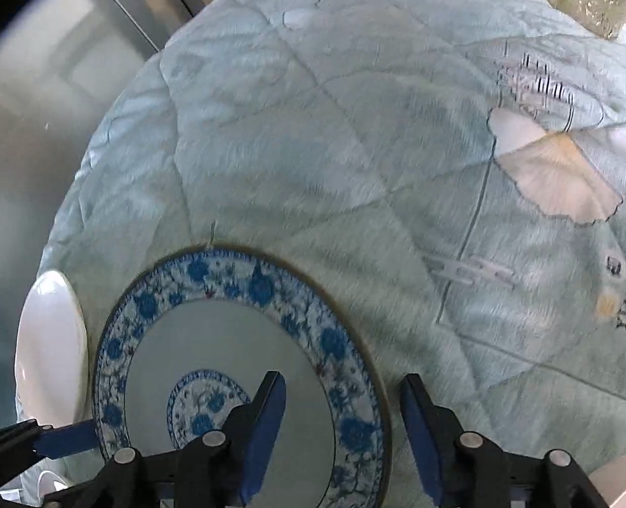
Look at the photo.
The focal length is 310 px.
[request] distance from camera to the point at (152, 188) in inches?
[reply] 7.9
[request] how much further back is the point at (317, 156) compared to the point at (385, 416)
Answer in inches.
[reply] 2.4
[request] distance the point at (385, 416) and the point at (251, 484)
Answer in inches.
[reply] 2.4
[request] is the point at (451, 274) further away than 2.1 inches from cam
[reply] Yes
